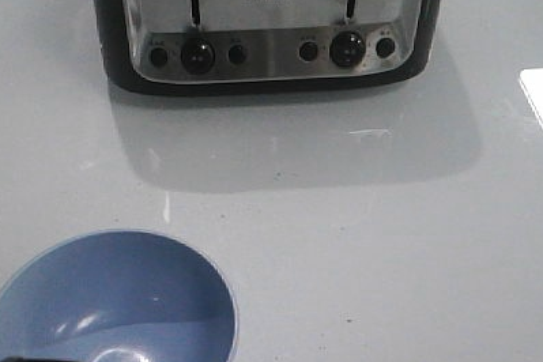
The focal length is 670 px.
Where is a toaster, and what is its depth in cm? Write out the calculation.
Location: (184, 27)
Opposite edges: (98, 29), (433, 29)
Apparent span = 433 − 98 = 335 px
Physical span ≈ 25.3 cm
Distance from the camera = focal length × physical span / apparent span = 670 × 25.3 / 335 = 50.6 cm
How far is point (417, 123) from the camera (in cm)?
53.7
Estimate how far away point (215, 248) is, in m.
0.460
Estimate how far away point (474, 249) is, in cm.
45.6
